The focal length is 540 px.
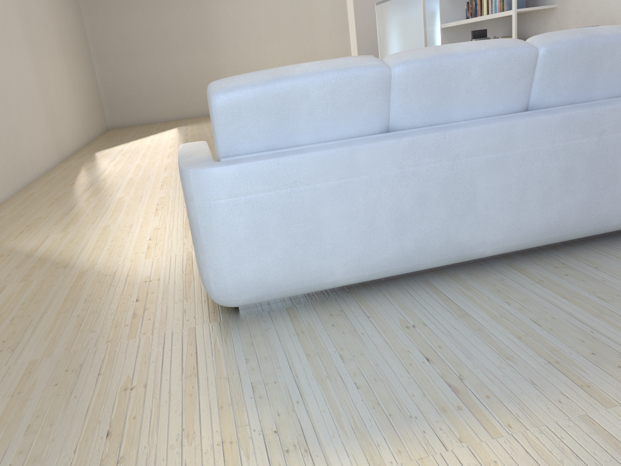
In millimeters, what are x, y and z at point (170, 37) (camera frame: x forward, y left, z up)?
(11149, 2910, 4042)

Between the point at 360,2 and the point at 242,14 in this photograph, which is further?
the point at 242,14

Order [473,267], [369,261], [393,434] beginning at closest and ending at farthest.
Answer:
[393,434] < [369,261] < [473,267]

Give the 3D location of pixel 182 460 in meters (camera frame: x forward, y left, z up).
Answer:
(1.28, 0.30, -0.54)

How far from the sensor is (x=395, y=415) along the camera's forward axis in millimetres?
1341

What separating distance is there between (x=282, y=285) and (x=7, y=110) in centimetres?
467

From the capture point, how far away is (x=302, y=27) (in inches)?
459

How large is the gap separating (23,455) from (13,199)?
13.3ft

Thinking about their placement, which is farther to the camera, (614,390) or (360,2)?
(360,2)

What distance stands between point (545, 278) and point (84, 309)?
5.98 feet

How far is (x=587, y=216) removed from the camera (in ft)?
6.97

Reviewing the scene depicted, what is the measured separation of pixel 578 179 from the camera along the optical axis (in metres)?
2.07

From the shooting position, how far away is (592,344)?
1533 millimetres

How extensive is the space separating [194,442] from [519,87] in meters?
1.67

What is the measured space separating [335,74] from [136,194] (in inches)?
117

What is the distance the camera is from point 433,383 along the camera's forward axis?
145cm

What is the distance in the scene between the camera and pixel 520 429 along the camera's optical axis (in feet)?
4.06

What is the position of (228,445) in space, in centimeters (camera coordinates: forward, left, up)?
(131, 20, -52)

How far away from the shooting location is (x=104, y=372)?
172 centimetres

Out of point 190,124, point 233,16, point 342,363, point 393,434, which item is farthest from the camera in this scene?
point 233,16

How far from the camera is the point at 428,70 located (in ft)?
6.22

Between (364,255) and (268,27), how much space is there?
10612mm

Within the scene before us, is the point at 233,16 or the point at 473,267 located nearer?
the point at 473,267
